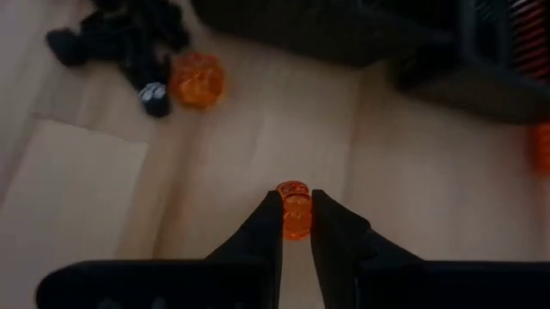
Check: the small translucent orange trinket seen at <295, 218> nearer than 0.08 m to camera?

Nope.

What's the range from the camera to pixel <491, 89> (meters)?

0.116 m.

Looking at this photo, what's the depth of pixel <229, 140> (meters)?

0.129 m.

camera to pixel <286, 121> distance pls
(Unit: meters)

0.138 m.

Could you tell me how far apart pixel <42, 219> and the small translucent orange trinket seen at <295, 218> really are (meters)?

0.096 m.

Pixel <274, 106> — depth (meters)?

0.138 m.

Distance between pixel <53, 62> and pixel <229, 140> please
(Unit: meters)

0.079 m.

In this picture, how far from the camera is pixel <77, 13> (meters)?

0.121 m.

